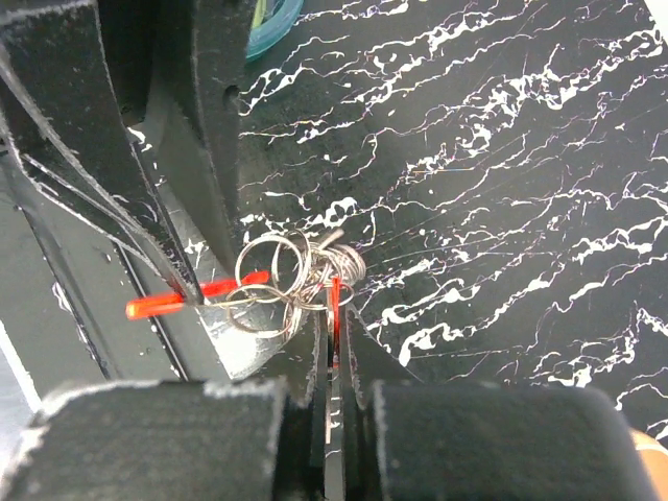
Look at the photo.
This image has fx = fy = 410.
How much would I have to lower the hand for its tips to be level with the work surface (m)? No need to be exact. 0.29
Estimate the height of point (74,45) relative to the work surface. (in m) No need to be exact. 0.35
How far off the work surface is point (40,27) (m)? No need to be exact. 0.35
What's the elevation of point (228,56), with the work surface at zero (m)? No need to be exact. 0.32
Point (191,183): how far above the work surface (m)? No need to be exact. 0.29
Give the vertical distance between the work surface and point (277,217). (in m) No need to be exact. 0.00
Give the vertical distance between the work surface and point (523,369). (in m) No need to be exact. 0.00
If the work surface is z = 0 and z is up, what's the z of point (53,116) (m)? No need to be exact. 0.34
